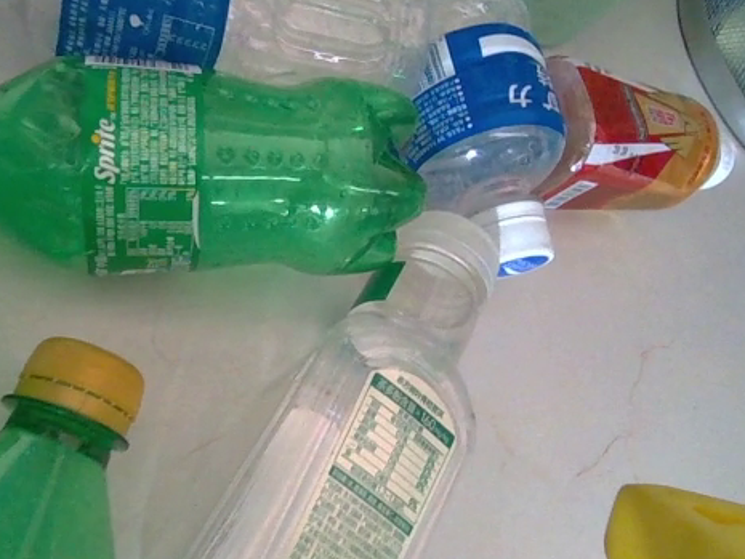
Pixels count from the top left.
Q: In a y-up frame laid over the photo, is the y component of the offset vector from the green Sprite bottle at (202, 167) toward the yellow-capped green bottle at (42, 543) positive or negative?
A: Negative
Q: If a robot mixed up left and right and fetched what it thought was the right one of the green Sprite bottle at (202, 167) and the yellow-capped green bottle at (42, 543) in this image, which would it bring, the yellow-capped green bottle at (42, 543) or the green Sprite bottle at (202, 167)?
A: The yellow-capped green bottle
Q: If this photo were rotated 180 degrees, which would then sit nearer the bottom edge, the green Sprite bottle at (202, 167) or the yellow-capped green bottle at (42, 543)?
A: The green Sprite bottle
Q: Is the yellow-capped green bottle at (42, 543) lost if only the right half of the frame is kept?
A: Yes
Q: Which side of the photo is the green Sprite bottle at (202, 167) on, left or right?
A: Left
